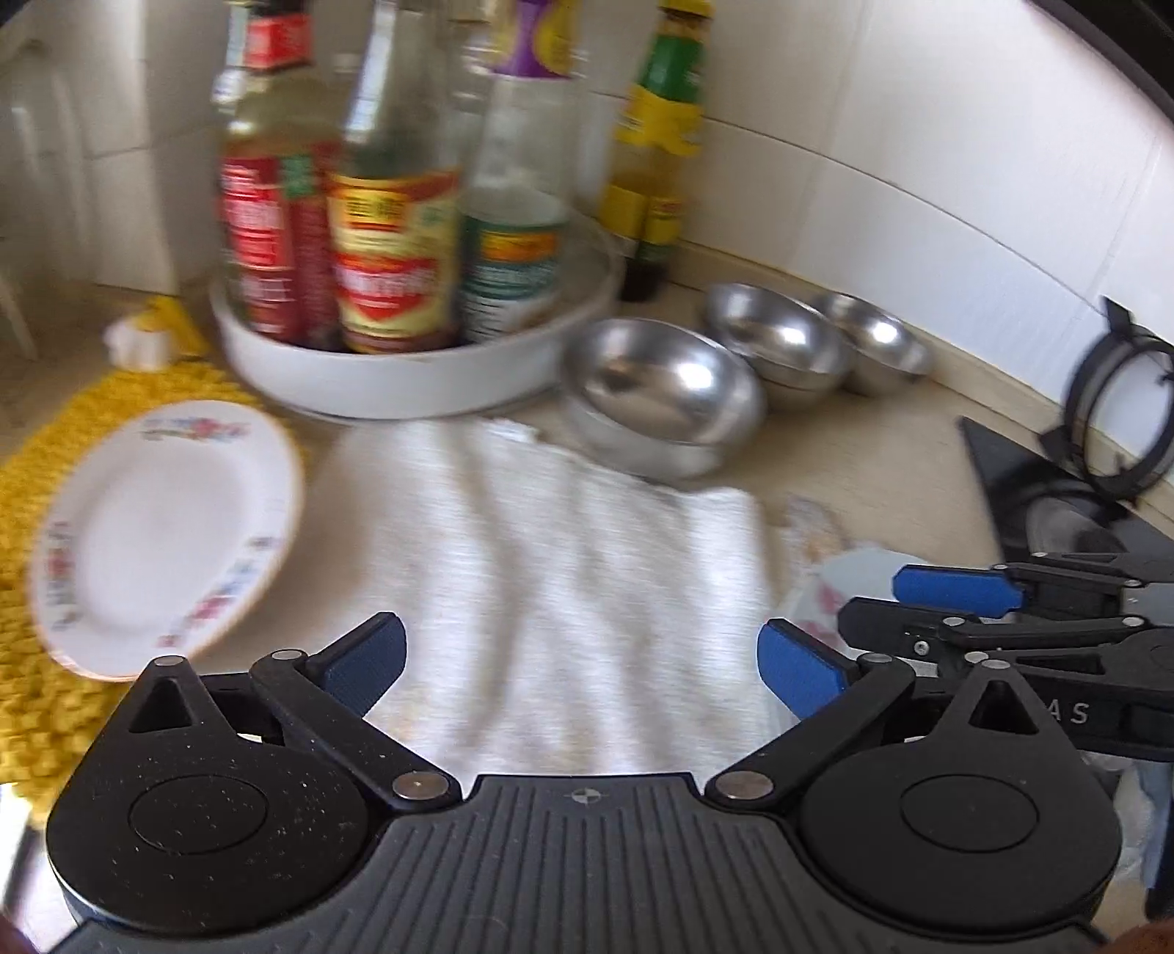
If the robot picked up the white floral plate at pixel (173, 525), which horizontal direction would it need to carry it to reach the white towel at pixel (580, 610)?
[a] left [b] right
Answer:
b
To place the top bowl at pixel (658, 402) at the white floral plate at pixel (173, 525), which direction across the image would it travel, left or right?
[a] left [b] right
Answer:
a
In the camera image, is the white towel at pixel (580, 610) up or down from the top bowl at pixel (658, 402)?
[a] down [b] up
Answer:
a
Is the top bowl at pixel (658, 402) broader than 20 cm?
[a] Yes [b] No
Answer:
b
